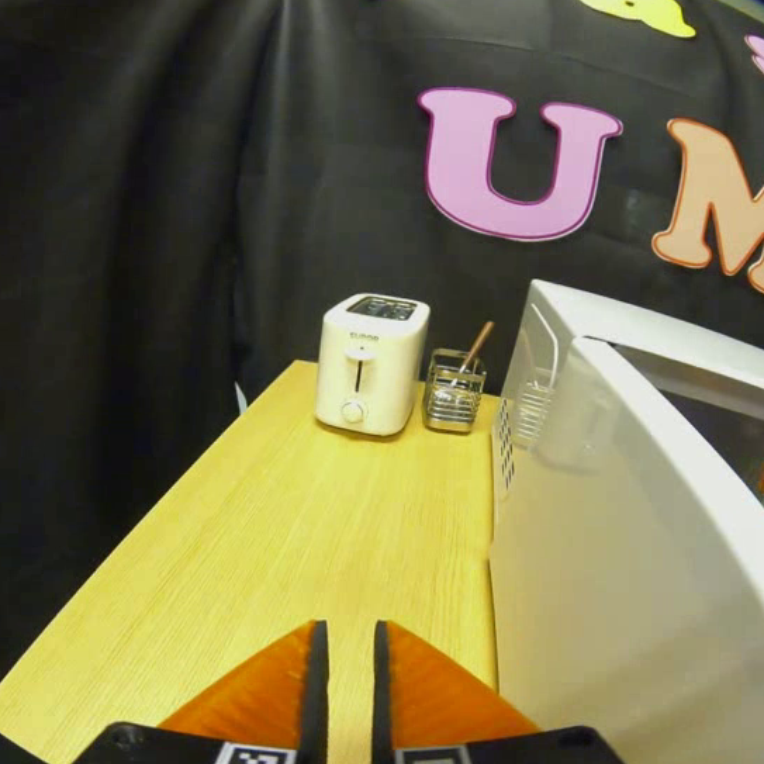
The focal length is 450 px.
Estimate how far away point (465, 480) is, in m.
0.525
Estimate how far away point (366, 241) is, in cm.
69.5
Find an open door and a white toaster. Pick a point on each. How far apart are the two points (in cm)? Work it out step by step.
Open door: pixel (656, 591), depth ≈ 13.3 cm
White toaster: pixel (372, 362), depth ≈ 53.1 cm
Difference across the image ≈ 19.0 cm
Depth difference = 53.1 − 13.3 = 39.8 cm
Distance = √(difference across the image² + depth difference²) = √(19.0² + 39.8²) = 44.1 cm
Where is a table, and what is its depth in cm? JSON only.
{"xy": [273, 522], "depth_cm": 41.3}
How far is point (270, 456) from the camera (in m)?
0.514
